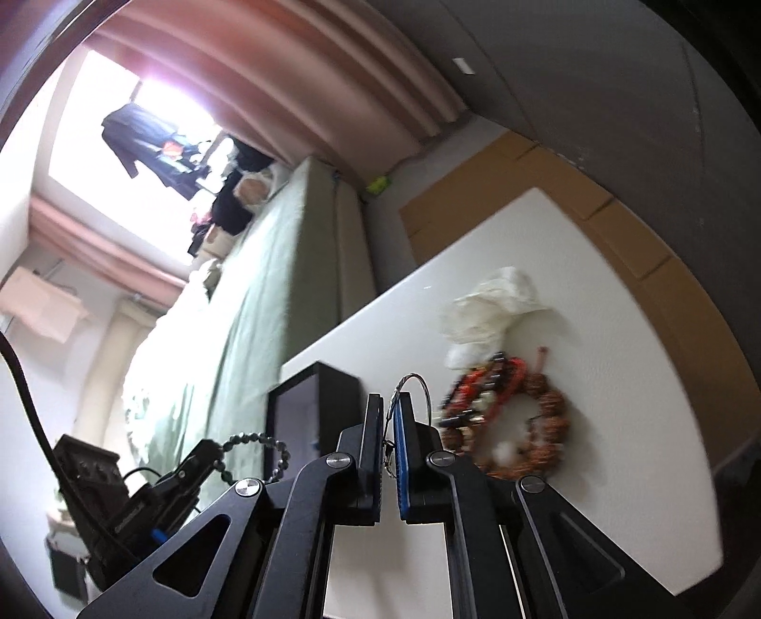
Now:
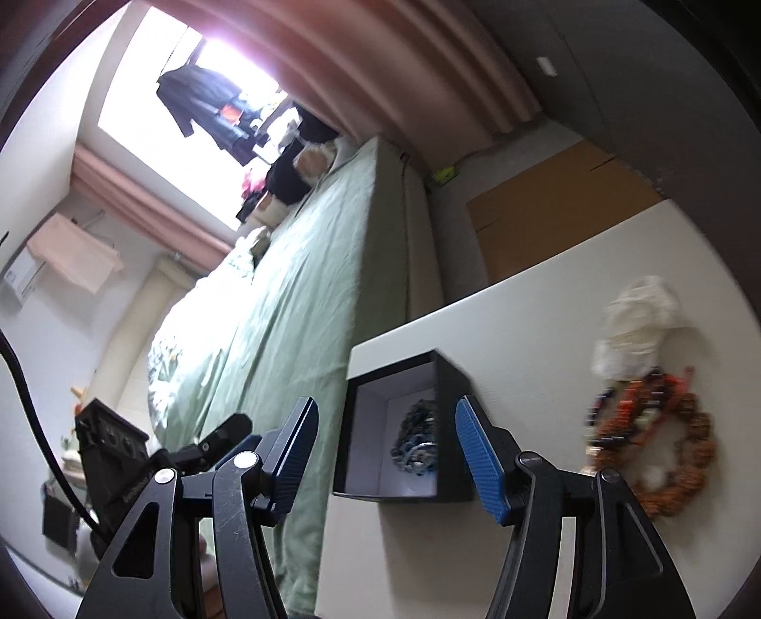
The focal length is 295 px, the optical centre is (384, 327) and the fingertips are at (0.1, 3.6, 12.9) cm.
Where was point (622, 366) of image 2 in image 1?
[466, 355]
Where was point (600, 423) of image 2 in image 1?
[448, 406]
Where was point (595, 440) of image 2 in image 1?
[439, 421]
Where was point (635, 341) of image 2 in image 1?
[481, 331]
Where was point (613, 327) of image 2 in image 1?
[457, 322]
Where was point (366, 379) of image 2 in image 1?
[280, 391]
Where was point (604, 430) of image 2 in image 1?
[445, 413]
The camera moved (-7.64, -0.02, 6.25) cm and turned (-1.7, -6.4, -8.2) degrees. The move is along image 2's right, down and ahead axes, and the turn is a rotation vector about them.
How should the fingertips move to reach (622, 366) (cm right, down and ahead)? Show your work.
In image 1: (466, 355)
Lens distortion: too large to triangulate
Estimated depth ~ 15.1 cm
Right of the camera ~ 16.3 cm
Down from the camera ~ 2.6 cm
From the fingertips = (right, down, depth) - fingertips = (16.3, 2.6, 15.1) - (0.1, 3.6, 12.9) = (16.2, -1.0, 2.2) cm
If I closed now, would that point be between the fingertips? no
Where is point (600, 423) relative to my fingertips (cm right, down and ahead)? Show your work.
In image 1: (448, 406)
Lens distortion: too large to triangulate
Estimated depth ~ 14.7 cm
Right of the camera ~ 14.3 cm
Down from the camera ~ 6.2 cm
From the fingertips = (right, down, depth) - fingertips = (14.3, 6.2, 14.7) - (0.1, 3.6, 12.9) = (14.2, 2.6, 1.8) cm
If I closed now, would that point be between the fingertips? no
